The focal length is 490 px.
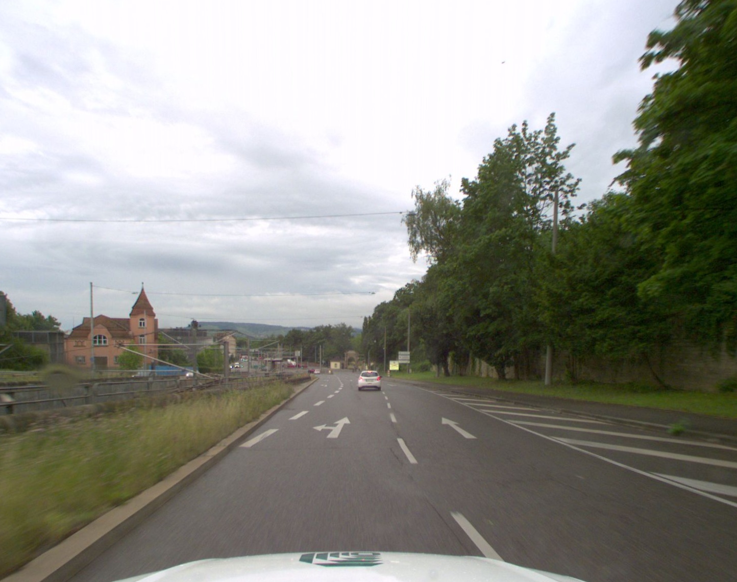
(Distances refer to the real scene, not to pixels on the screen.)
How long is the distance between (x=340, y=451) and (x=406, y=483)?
2.86 meters

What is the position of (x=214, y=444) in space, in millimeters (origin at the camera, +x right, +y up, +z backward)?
(-2974, -2895, -8993)

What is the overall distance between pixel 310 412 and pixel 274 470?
1082 centimetres

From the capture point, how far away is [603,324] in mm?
21436

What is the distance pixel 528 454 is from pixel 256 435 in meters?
6.21

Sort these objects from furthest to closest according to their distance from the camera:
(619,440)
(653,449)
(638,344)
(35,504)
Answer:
1. (638,344)
2. (619,440)
3. (653,449)
4. (35,504)

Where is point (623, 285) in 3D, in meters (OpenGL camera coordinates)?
(10.21, 0.08, -21.04)

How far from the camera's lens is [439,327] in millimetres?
53490

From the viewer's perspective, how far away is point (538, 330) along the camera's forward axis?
30.4m

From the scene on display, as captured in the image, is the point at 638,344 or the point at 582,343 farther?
the point at 582,343

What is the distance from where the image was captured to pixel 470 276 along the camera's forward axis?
34786 millimetres

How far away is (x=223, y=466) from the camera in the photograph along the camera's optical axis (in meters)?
7.62

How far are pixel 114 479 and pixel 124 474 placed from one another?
228mm

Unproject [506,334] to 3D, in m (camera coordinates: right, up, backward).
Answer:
(10.40, -3.46, -38.56)

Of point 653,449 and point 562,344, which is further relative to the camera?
point 562,344

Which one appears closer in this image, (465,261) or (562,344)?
(562,344)

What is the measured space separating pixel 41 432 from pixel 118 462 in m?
1.46

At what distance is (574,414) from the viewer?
629 inches

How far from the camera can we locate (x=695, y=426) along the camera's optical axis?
1170cm

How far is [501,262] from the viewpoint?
3794cm

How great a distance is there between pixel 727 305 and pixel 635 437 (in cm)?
1185

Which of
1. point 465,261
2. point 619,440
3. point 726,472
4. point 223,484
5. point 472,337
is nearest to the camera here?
point 223,484

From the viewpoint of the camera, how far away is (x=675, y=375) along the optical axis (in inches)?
891
